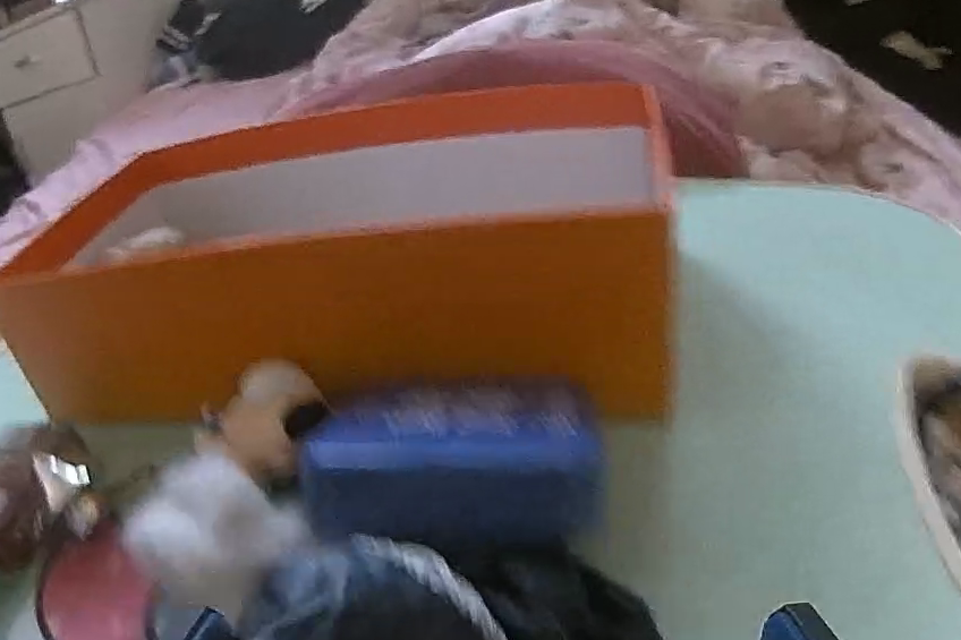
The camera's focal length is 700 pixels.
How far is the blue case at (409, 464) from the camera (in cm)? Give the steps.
Real size ≈ 6.6 cm
Endpoints: (300, 466), (602, 461)
Apparent size = √((602 - 300)² + (466 - 461)²) = 302 px
Depth = focal length × real size / apparent size = 700 × 6.6 / 302 = 15.3 cm
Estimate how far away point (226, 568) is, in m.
0.137
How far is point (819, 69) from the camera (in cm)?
67.2
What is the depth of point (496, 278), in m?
0.178
